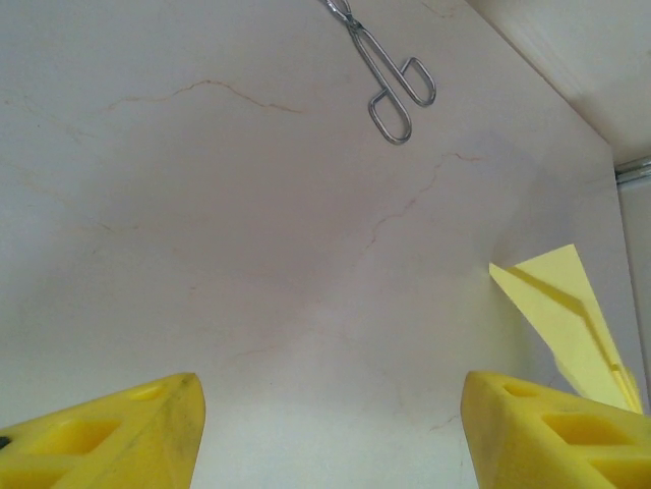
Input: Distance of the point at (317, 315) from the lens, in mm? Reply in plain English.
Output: The point at (317, 315) has a depth from the camera of 262 millimetres.
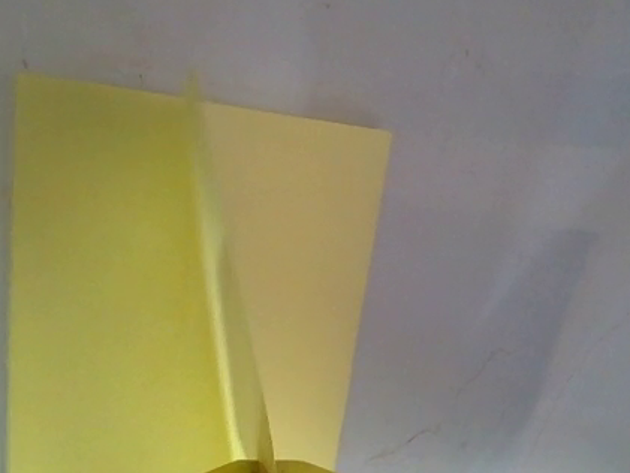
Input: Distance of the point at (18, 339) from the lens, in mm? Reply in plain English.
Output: The point at (18, 339) has a depth from the camera of 94 millimetres.
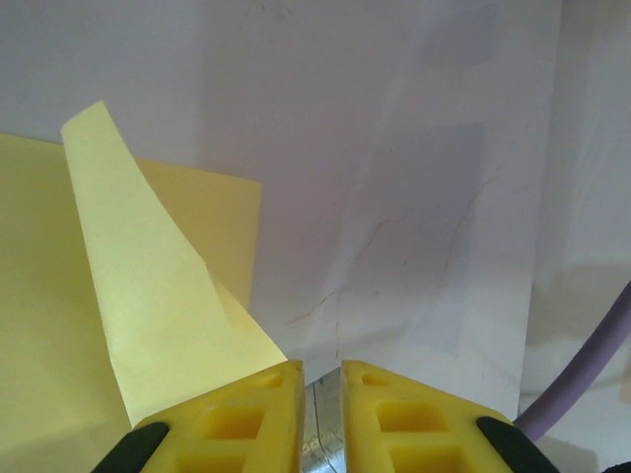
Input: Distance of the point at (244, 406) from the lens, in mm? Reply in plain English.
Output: The point at (244, 406) has a depth from the camera of 72 millimetres.
